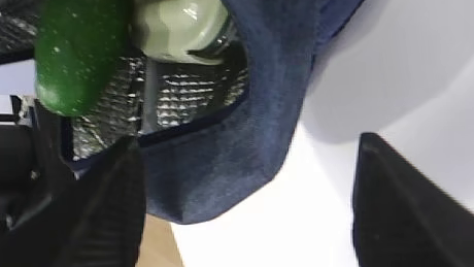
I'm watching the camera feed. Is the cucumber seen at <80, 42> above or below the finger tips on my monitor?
above
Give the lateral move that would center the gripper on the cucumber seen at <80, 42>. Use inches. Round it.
left 3 in
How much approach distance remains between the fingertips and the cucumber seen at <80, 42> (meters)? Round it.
about 0.12 m
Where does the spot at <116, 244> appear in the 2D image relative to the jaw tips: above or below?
below
